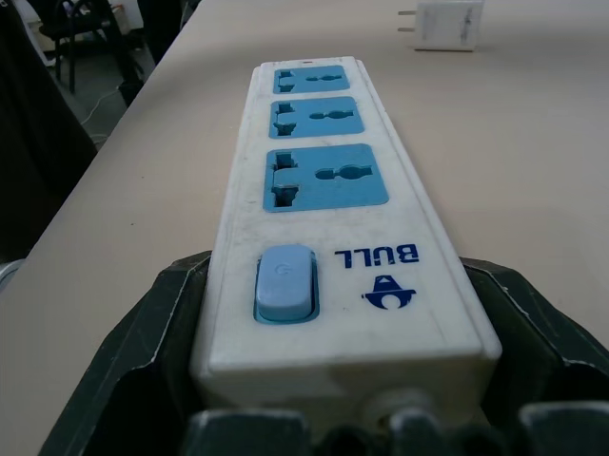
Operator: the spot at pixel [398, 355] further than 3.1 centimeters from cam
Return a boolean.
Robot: True
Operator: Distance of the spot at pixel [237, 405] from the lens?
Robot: 6.5 centimeters
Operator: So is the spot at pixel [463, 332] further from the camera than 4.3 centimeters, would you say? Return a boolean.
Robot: True
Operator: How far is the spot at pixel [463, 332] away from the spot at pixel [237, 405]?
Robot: 4.1 centimeters
